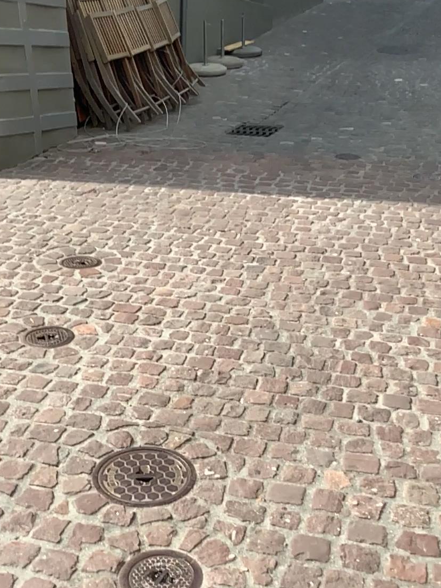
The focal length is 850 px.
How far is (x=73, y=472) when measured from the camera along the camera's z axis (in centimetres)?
240

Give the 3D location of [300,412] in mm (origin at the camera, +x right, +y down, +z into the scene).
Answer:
(263, 389, 2768)

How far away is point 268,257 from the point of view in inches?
162

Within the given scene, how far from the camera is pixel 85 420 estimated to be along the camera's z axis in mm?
2666

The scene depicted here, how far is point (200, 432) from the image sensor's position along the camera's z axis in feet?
8.66

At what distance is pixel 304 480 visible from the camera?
2.42 meters

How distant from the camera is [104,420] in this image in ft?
8.77

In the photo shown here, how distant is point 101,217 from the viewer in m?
4.72

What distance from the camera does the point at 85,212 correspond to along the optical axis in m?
4.79

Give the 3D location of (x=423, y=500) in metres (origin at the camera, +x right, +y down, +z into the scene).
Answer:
(0.57, 0.58, 2.35)

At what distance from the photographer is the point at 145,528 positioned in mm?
2192

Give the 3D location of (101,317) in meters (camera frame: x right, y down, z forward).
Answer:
(-0.48, 0.09, 3.38)

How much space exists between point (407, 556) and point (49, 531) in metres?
0.93

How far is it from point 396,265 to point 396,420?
4.79 ft
